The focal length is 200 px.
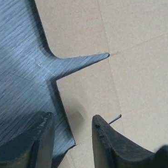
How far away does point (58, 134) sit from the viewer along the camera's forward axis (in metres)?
0.154

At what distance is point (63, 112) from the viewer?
0.511ft

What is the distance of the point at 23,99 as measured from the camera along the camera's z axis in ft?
0.447

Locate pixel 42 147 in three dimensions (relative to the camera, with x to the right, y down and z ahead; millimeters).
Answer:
(-20, 30, 92)

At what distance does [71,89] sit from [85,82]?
15mm

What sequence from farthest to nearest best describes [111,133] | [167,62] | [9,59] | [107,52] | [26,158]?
[167,62], [107,52], [9,59], [111,133], [26,158]

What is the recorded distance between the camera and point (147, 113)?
0.691ft

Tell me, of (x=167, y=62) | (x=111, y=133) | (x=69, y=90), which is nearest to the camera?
(x=111, y=133)

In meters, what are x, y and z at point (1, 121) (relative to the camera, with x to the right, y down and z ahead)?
(-0.055, 0.025, 0.129)

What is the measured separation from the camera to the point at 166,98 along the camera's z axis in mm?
228

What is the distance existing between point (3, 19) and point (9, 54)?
0.022 metres

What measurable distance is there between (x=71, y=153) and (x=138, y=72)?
10.1cm

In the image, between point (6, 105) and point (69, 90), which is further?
point (69, 90)

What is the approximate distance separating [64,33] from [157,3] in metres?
0.115

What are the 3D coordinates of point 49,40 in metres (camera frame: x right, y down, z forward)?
(-0.024, -0.030, 0.141)

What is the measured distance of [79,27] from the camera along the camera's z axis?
15.5 cm

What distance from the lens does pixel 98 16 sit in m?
0.167

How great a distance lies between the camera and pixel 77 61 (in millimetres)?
161

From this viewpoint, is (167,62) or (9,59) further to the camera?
(167,62)

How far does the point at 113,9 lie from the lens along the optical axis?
176 mm

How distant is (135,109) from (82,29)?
0.095m

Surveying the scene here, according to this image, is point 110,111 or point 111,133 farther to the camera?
point 110,111

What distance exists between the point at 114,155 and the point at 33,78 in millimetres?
90
